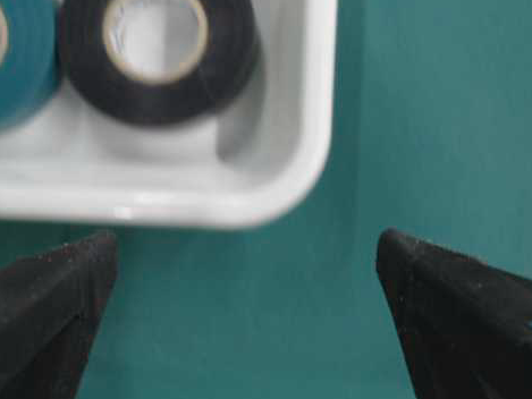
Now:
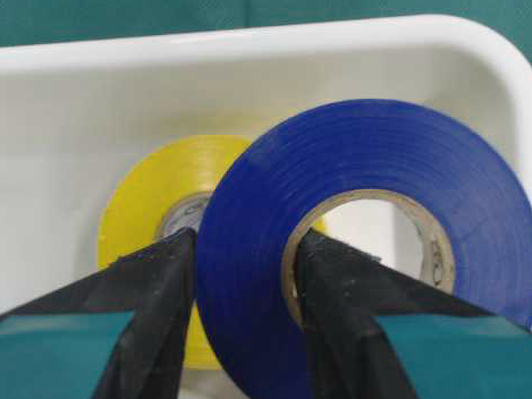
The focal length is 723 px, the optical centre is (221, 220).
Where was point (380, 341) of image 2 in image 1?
on the gripper
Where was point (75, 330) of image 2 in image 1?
on the gripper
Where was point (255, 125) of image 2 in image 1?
out of view
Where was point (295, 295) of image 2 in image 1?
moved
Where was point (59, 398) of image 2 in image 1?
on the gripper
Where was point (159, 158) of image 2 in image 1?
out of view
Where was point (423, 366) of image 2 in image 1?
on the gripper
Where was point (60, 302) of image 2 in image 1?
on the gripper
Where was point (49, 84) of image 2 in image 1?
out of view
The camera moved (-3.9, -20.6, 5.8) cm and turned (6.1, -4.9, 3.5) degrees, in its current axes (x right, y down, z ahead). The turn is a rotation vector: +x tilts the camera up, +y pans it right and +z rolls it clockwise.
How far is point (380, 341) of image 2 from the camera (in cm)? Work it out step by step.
In image 1: it moves with the camera, so can't triangulate
Depth by eye ~ 8.6 cm
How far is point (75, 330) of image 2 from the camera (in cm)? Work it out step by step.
In image 1: it moves with the camera, so can't triangulate
Depth by eye ~ 9.3 cm
